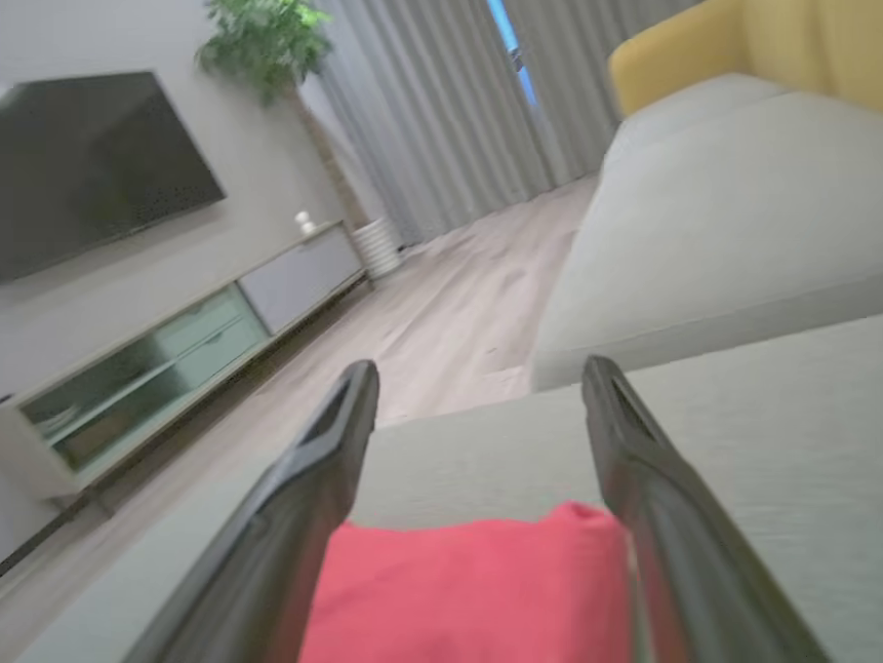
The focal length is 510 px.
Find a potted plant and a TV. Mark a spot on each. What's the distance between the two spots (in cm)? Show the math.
Potted plant: at (265, 48), depth ~ 288.5 cm
TV: at (55, 163), depth ~ 203.8 cm
Offset across the image ~ 107.8 cm
Depth offset = 288.5 - 203.8 = 84.7 cm
Straight-line distance = sqrt(offset across the image**2 + depth offset**2) = sqrt(107.8**2 + 84.7**2) = 137.1 cm
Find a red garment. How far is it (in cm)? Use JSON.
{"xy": [497, 589], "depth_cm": 19.4}
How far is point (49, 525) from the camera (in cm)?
178.1
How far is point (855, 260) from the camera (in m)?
0.45
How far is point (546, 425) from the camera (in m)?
0.38
